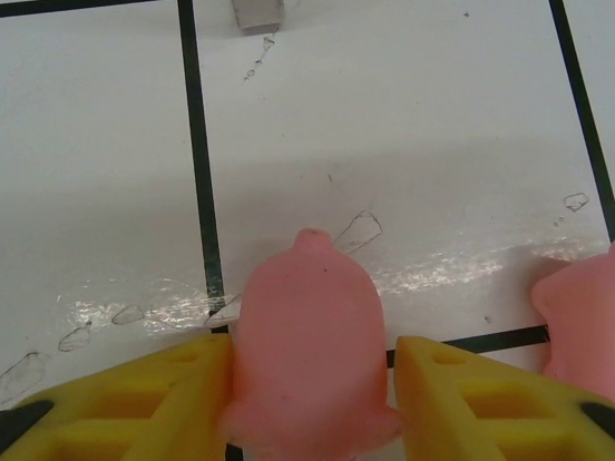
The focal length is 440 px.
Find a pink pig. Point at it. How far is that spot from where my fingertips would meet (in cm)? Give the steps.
Where the fingertips would meet: at (314, 356), depth ≈ 9.4 cm
Pink pig: at (311, 357), depth ≈ 7.8 cm
Ahead = object depth − fingertip depth = 7.8 − 9.4 = -1.6 cm
Right of the fingertips ≈ -0.1 cm
Down from the fingertips ≈ -0.5 cm
Distance = √(ahead² + right² + down²) = √((-1.6)² + (-0.1)² + (-0.5)²) = 1.7 cm
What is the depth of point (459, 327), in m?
0.10
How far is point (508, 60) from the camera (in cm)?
11.6
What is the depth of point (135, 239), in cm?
10.5
